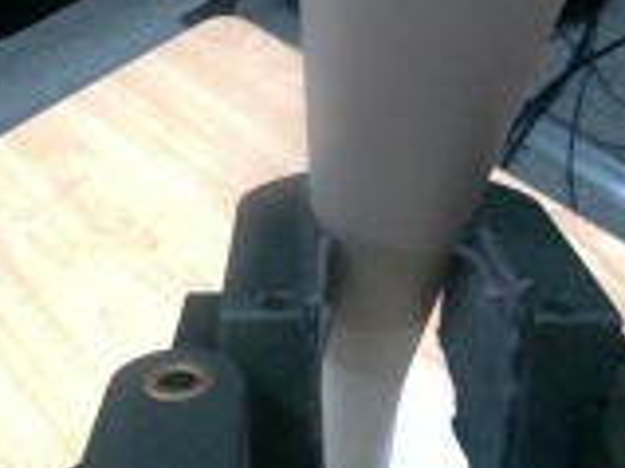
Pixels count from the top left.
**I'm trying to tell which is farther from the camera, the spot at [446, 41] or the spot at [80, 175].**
the spot at [80, 175]

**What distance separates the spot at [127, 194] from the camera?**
54.8 cm

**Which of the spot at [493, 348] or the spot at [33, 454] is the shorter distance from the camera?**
the spot at [493, 348]

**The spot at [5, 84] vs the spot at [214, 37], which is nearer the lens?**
the spot at [214, 37]

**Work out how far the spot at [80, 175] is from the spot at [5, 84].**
98.7 cm

